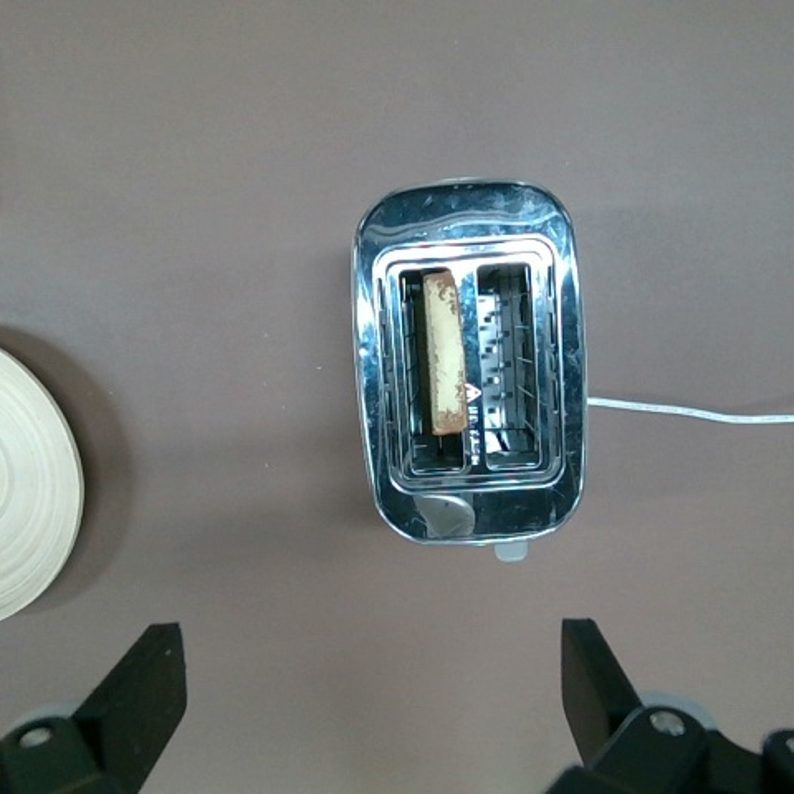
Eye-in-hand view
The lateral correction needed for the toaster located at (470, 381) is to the right.
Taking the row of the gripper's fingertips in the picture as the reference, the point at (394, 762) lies below it.
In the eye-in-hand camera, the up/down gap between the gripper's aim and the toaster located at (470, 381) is 4.0 cm up.
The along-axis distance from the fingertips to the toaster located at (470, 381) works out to 27.7 cm.
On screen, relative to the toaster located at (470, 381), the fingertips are lower.
